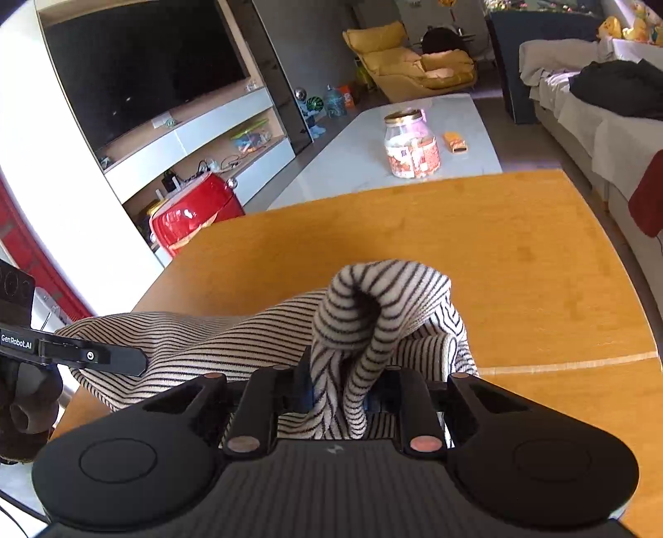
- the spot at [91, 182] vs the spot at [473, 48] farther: the spot at [473, 48]
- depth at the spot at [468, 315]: 0.20 m
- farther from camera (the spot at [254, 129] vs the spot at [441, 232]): the spot at [254, 129]
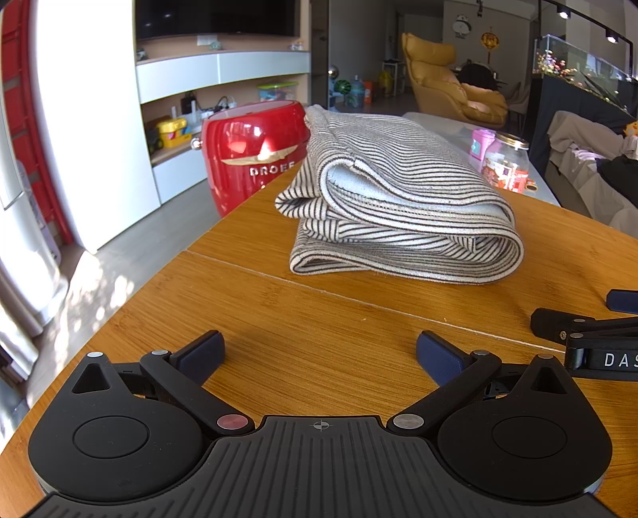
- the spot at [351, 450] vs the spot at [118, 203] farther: the spot at [118, 203]
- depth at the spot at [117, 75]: 0.87 m
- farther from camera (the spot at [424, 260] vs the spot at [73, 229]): the spot at [73, 229]
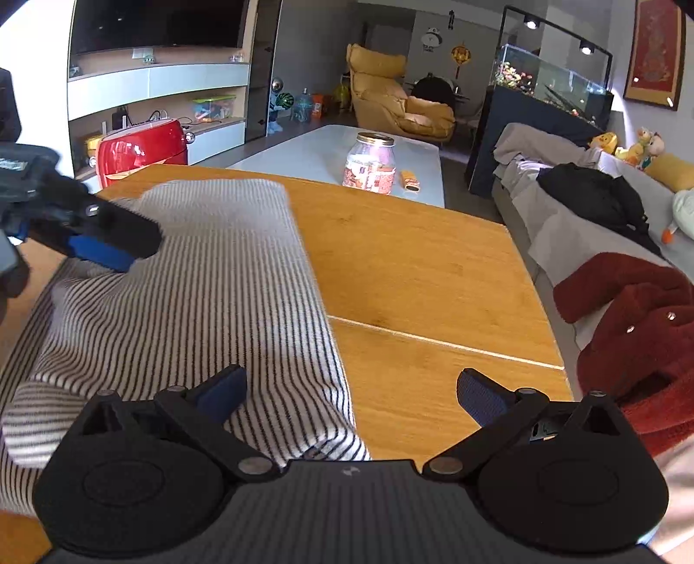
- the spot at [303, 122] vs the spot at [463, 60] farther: the spot at [463, 60]
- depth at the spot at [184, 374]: 0.14 m
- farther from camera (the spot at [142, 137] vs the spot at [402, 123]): the spot at [402, 123]
